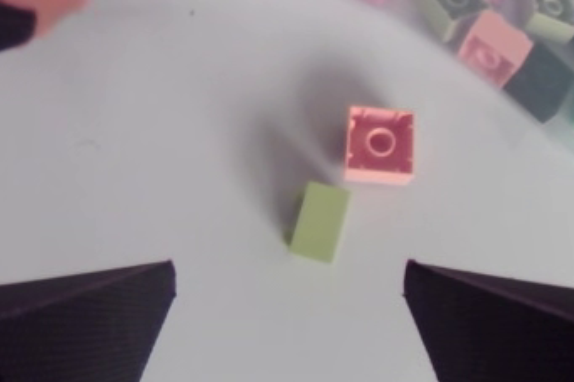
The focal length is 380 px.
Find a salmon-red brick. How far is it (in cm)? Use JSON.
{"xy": [377, 142], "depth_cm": 17.4}
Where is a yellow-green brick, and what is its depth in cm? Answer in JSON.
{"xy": [318, 219], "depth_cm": 15.4}
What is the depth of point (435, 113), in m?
0.194
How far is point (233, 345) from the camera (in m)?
0.173
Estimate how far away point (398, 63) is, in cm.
20.3
